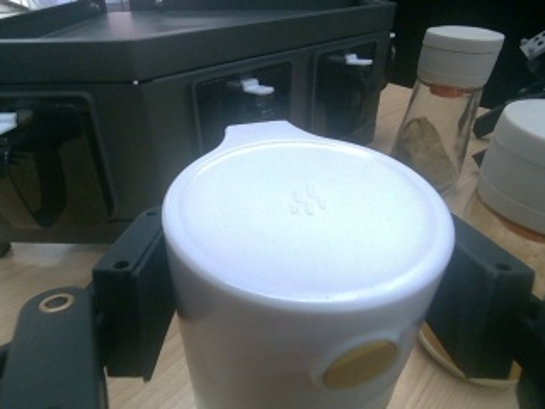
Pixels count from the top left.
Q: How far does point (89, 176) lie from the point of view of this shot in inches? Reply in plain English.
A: Looks like 8.9 inches.
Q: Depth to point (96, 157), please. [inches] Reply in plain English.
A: Roughly 8.7 inches.
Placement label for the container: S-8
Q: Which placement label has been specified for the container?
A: S-8
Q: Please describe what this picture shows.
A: A black gripper holds a white lidded container above a wood-toned surface, with white-capped glass jars to the right and a black unit with several compartments behind.
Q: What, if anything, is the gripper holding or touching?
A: A white lidded container
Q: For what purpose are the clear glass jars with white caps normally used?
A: Storing spices or other dry ingredients
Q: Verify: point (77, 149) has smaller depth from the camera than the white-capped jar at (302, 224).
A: no
